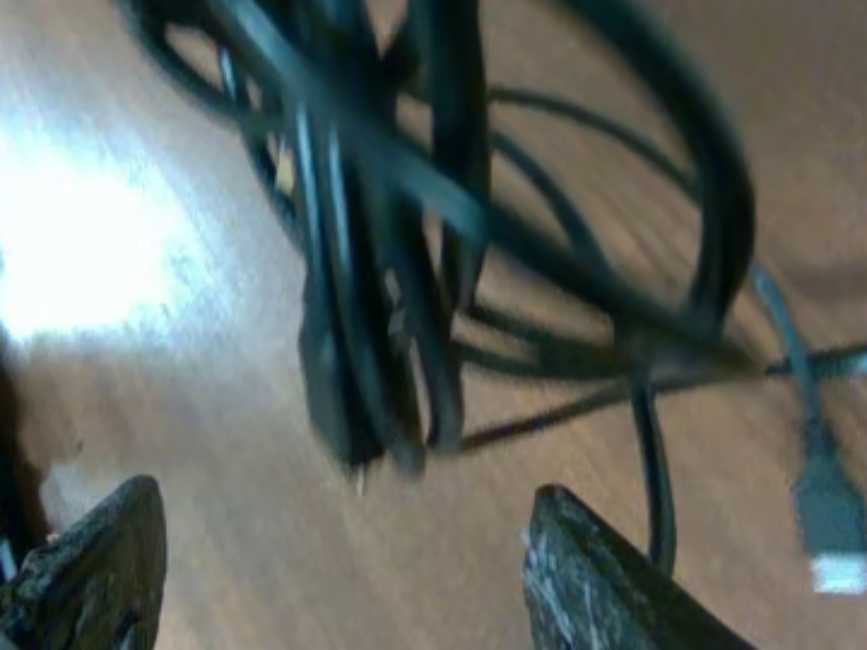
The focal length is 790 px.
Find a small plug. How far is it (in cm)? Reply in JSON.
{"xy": [832, 504], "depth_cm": 28.1}
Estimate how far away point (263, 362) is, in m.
0.394
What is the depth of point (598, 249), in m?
0.352
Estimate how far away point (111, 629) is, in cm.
7.6
